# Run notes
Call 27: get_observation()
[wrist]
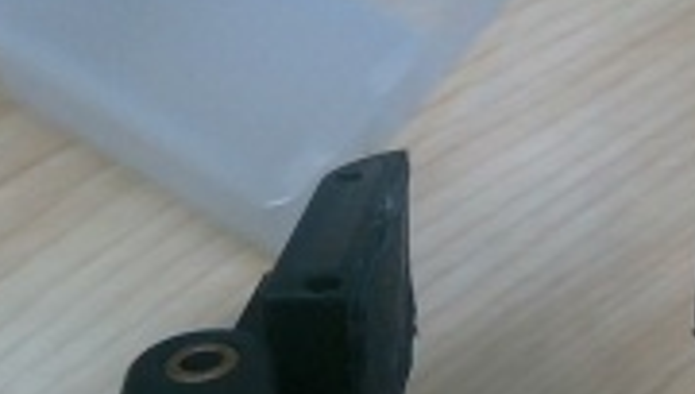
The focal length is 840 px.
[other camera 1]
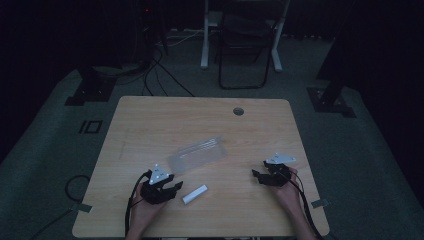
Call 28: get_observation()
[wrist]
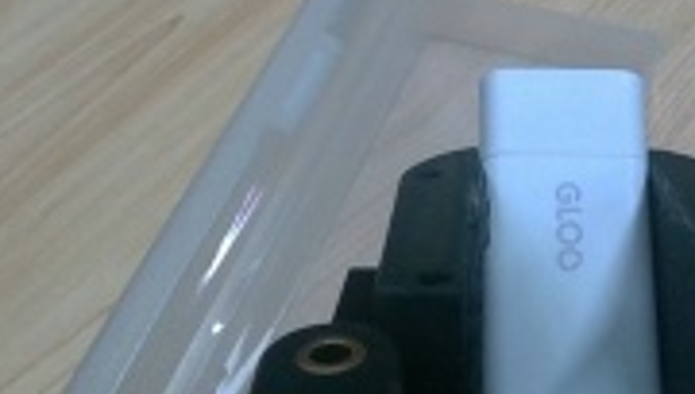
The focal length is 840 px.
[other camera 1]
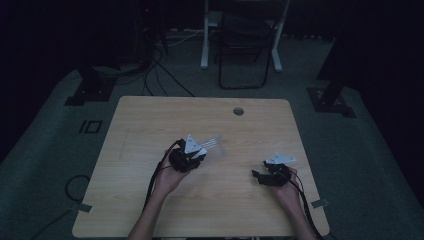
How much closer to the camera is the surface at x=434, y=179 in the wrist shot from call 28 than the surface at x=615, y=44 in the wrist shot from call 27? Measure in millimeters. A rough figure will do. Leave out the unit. 82
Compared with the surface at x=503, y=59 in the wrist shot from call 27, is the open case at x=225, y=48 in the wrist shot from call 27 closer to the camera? yes
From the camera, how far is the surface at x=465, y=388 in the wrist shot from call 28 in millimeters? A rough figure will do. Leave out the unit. 79
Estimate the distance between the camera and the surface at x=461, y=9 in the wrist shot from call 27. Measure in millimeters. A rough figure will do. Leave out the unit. 186
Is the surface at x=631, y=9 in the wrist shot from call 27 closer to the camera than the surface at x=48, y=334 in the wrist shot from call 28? yes
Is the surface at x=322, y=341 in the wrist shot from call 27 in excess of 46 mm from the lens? yes
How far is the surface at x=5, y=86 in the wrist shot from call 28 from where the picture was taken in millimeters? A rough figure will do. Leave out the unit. 277
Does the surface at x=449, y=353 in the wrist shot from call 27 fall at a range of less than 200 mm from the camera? yes
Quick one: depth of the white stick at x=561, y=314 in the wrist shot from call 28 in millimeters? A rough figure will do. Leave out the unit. 91
